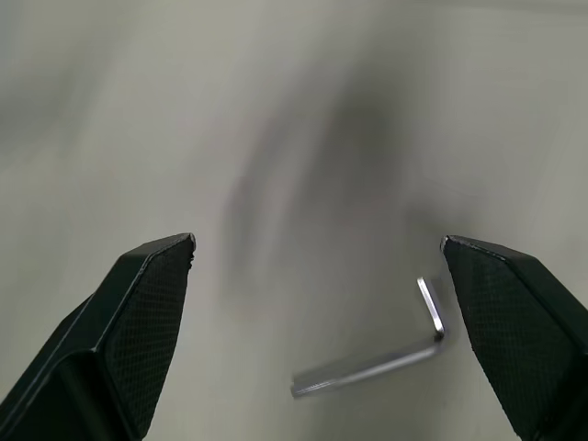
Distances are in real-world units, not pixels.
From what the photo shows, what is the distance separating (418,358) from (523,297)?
0.230 ft

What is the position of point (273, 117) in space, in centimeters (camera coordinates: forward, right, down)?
(17.9, -0.7, -4.9)

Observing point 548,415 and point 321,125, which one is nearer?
point 548,415

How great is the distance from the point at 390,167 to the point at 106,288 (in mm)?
123

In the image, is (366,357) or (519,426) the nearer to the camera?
(519,426)

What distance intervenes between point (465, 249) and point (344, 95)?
106mm

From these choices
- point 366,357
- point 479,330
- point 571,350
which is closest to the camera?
point 571,350

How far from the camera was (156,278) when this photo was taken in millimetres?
74

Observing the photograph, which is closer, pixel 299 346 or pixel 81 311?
pixel 81 311

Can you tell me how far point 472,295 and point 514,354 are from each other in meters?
0.017

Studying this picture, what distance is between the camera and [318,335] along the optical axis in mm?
146

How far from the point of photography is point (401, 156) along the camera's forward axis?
0.509 ft

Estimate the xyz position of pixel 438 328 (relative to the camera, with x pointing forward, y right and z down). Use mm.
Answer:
(129, 54, 39)

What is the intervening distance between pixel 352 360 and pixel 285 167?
0.088m

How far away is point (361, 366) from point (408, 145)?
92 mm

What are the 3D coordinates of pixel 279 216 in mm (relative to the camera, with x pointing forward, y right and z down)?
(164, -4, -1)

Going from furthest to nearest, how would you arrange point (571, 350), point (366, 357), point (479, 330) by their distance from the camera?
point (366, 357) → point (479, 330) → point (571, 350)

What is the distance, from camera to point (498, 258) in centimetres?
7.6

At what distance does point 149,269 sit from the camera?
0.234 feet

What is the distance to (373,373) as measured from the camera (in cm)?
13.4

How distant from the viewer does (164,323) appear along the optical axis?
78 millimetres

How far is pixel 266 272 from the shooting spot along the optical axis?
158 millimetres

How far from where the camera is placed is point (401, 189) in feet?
0.496
